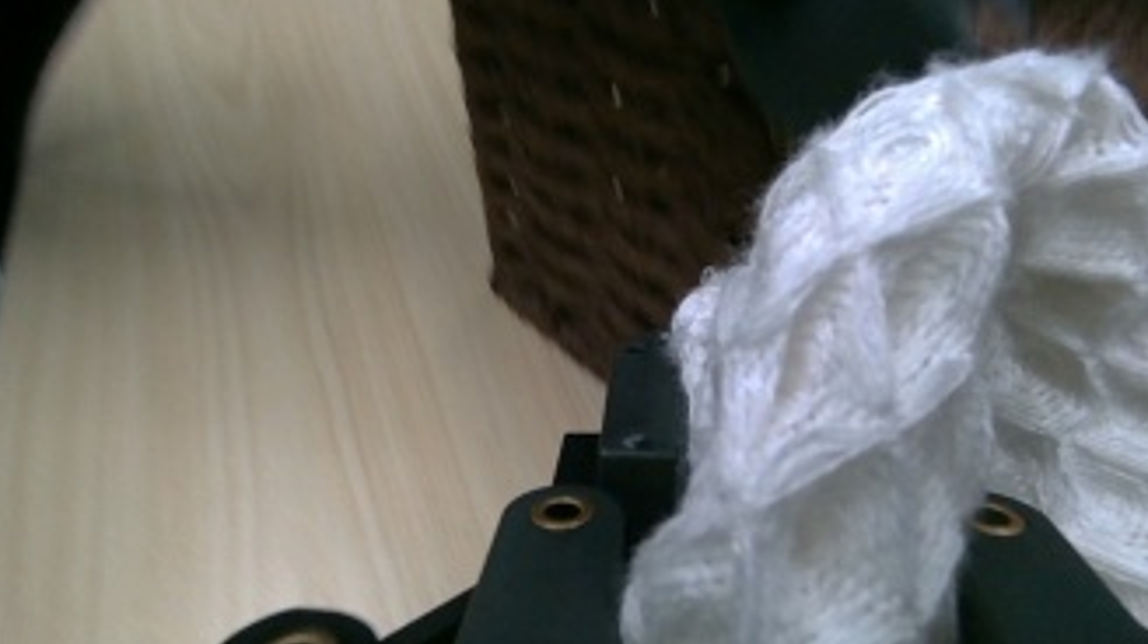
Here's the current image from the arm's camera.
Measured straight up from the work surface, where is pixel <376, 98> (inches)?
It's 0.0 inches up.
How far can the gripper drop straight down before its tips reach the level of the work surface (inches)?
I'd estimate 2.8 inches.
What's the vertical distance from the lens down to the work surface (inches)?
The camera is at 6.2 inches.
